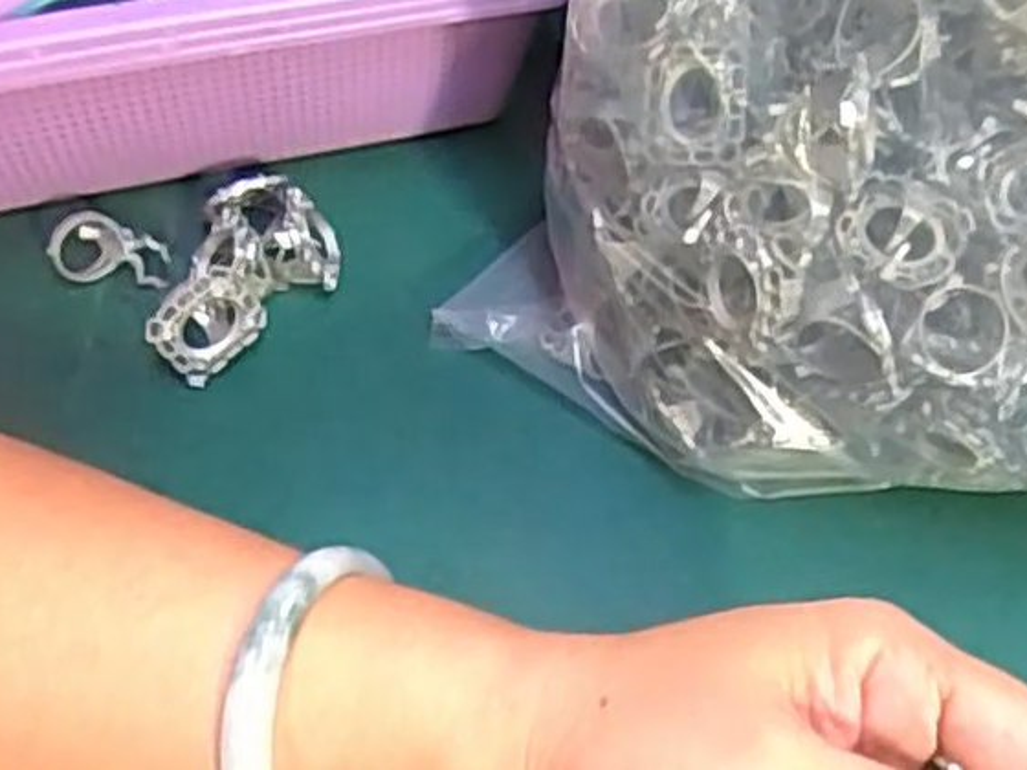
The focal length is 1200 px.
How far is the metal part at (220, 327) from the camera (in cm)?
35.9
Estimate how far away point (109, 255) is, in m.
0.374
